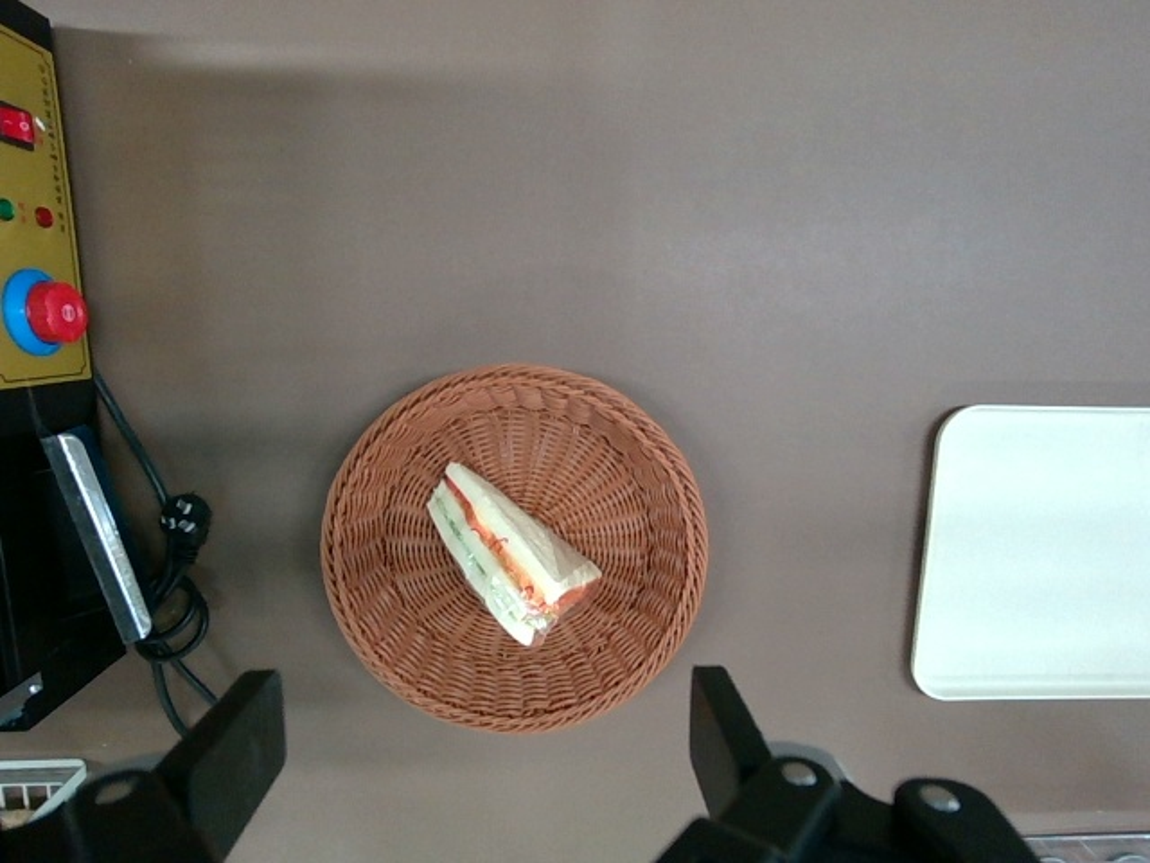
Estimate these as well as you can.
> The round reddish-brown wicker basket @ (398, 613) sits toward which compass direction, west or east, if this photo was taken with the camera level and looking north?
west
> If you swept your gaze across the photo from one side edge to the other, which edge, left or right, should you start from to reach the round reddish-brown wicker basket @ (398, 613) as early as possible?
left
